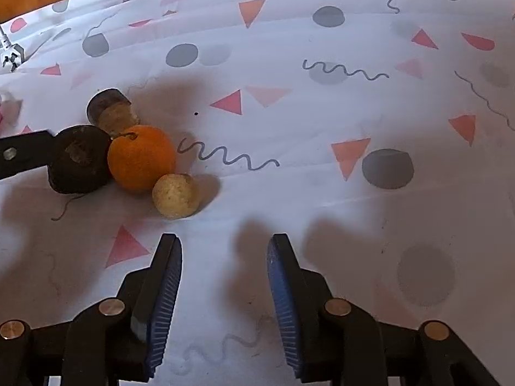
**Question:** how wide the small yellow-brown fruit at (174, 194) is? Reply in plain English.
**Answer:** The physical width of the small yellow-brown fruit at (174, 194) comes out to 2.5cm.

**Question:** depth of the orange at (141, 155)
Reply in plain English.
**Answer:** The z-distance from the camera to the orange at (141, 155) is 18.3cm.

